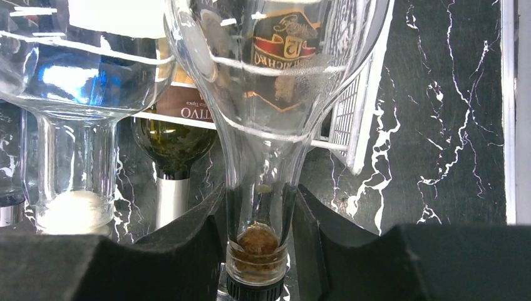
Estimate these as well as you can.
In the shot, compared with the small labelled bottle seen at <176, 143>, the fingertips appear lower.
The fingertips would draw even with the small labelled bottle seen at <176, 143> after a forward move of 0.070 metres.
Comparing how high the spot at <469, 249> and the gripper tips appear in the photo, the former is lower.
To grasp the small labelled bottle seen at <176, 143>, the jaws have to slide left.
